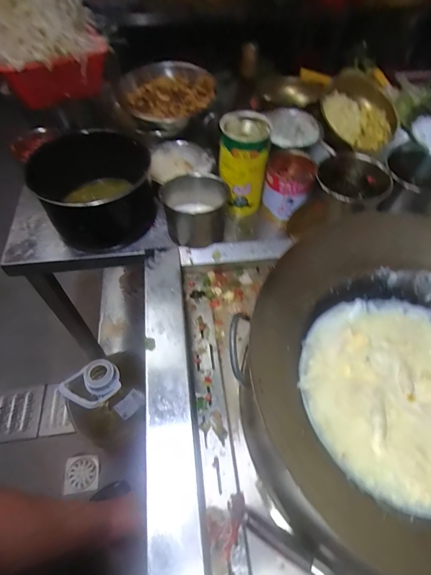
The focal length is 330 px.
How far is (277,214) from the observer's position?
697 mm

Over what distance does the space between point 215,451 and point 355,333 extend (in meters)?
0.296

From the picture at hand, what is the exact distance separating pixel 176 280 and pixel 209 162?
32.3 cm

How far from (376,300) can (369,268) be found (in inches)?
2.51

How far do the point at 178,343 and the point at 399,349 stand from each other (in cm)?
36.0

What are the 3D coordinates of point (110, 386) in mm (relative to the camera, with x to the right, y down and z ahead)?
(-264, 249, 831)

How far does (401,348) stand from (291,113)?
0.566 m

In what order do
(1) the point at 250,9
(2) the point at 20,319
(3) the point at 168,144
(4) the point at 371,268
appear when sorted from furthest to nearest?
1. (2) the point at 20,319
2. (1) the point at 250,9
3. (3) the point at 168,144
4. (4) the point at 371,268

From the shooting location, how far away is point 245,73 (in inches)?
22.59

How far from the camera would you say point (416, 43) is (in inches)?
61.40

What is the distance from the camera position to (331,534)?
0.420 meters

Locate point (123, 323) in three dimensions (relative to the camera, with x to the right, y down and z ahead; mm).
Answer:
(-355, 140, 1275)

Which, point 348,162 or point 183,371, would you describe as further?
point 348,162

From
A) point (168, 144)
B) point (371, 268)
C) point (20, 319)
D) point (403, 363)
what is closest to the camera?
point (403, 363)

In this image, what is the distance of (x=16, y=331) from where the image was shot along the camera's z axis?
1.838m

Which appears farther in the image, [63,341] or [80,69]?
[63,341]

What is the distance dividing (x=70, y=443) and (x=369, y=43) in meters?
2.148

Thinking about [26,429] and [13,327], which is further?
[13,327]

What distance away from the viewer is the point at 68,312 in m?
1.036

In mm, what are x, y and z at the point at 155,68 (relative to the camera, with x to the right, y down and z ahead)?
(-139, -508, 764)

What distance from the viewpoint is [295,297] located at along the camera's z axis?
523mm

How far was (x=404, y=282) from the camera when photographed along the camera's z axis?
1.896 ft

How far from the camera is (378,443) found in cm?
45.5
